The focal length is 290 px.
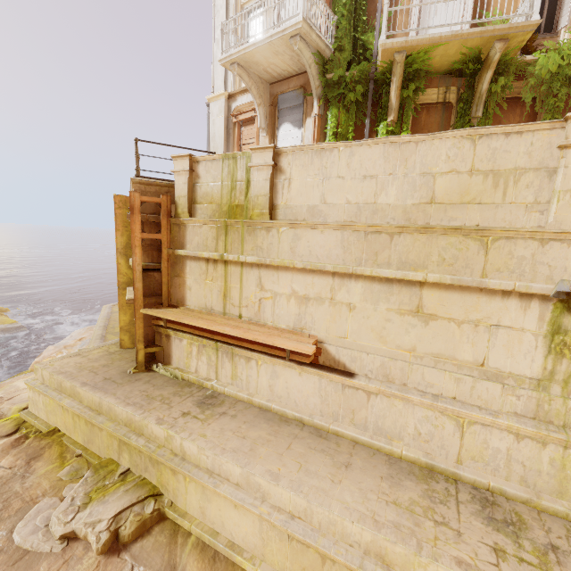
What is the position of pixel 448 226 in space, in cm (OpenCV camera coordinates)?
(269, -98, 471)

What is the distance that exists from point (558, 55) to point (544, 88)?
77 centimetres

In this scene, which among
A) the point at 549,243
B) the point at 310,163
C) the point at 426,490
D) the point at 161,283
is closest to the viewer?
the point at 549,243

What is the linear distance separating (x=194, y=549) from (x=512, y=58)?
13.4 m

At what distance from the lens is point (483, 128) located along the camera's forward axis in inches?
173

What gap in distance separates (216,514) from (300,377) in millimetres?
2769

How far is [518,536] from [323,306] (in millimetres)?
4322

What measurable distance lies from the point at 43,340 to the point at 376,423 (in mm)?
22432

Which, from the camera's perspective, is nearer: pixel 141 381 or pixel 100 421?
pixel 100 421

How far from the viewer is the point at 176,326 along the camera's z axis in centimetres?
737

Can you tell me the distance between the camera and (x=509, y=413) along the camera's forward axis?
4.58m

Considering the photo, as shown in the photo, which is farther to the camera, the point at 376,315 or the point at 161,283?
the point at 161,283

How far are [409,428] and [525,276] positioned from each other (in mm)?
3193

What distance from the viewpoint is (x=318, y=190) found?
5750 millimetres

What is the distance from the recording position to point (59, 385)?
7.32 metres

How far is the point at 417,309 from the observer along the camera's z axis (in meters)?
5.07

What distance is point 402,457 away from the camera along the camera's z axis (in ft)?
16.8

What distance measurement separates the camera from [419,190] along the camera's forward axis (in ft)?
16.2

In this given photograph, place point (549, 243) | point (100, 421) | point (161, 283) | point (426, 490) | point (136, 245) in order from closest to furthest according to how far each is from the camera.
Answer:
1. point (549, 243)
2. point (426, 490)
3. point (100, 421)
4. point (136, 245)
5. point (161, 283)

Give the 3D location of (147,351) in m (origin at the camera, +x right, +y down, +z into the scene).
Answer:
(-3.76, 1.81, 7.79)

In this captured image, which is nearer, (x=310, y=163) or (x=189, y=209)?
(x=310, y=163)

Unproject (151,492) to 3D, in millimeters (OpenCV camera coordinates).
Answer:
(-2636, 4055, 5605)

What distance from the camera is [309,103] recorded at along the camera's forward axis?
400 inches
